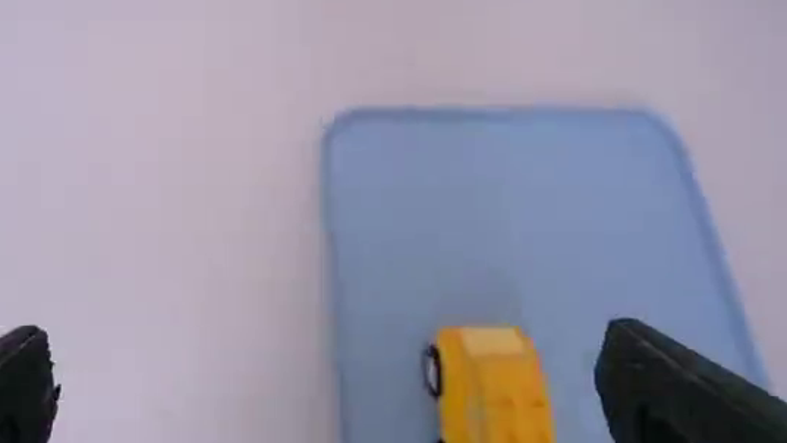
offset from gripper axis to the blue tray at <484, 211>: 10.6 centimeters to the right and 13.8 centimeters down.
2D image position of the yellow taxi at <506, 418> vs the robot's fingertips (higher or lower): Lower.
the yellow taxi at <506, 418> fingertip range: 21.2 centimeters.
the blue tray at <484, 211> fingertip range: 31.3 centimeters.
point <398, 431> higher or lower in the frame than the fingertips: Lower.
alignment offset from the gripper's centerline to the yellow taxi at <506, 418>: 8.3 centimeters to the right and 15.8 centimeters down.
